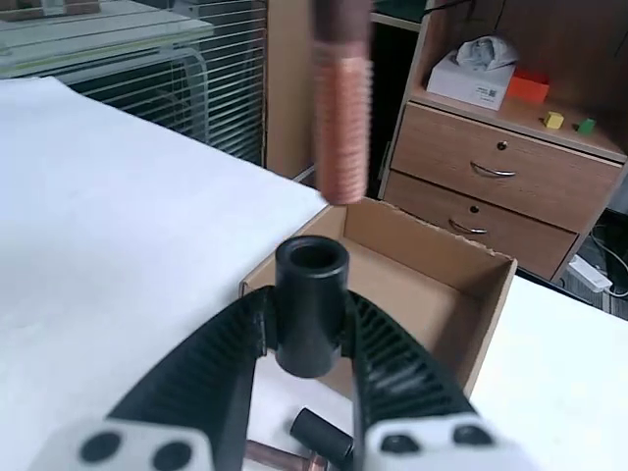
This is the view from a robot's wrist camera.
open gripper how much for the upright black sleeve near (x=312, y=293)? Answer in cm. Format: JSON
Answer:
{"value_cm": 1.9}
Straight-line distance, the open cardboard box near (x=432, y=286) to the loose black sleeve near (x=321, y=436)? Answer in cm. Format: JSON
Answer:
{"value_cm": 18.0}
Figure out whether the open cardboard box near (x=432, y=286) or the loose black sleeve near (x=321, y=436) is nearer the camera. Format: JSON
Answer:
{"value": "loose black sleeve"}
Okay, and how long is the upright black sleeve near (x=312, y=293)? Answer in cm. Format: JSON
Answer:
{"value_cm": 4.3}
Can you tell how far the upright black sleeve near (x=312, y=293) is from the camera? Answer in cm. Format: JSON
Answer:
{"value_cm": 11.5}
